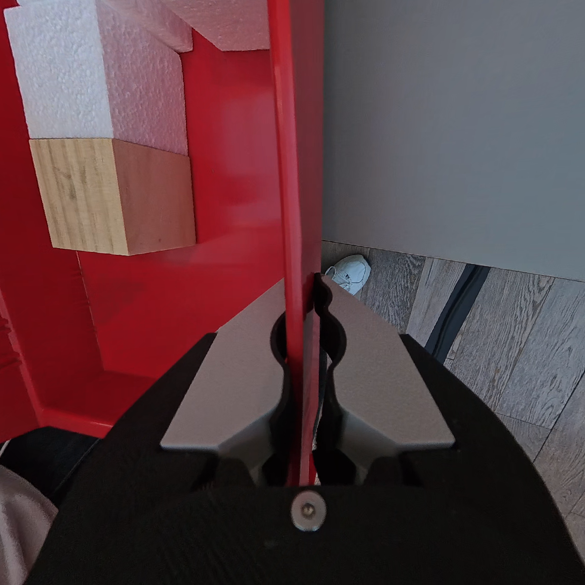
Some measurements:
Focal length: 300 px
closer to camera (the point at column 86, row 51 vs the point at column 485, row 141): point at column 86, row 51
closer to camera (the point at column 70, row 419 vs the point at column 441, row 209): point at column 441, row 209
closer to camera (the point at column 213, row 273 vs the point at column 465, row 381): point at column 213, row 273
the point at column 421, row 228 depth (from camera) (centimeters): 18.7
the point at column 421, row 228 to the point at column 441, row 209 straight line (centimeters): 1.6
range the point at column 465, row 381 to the point at column 70, row 419 (centimeters): 103.9
range the point at column 485, row 141 to the point at column 213, row 273 (centimeters): 17.8
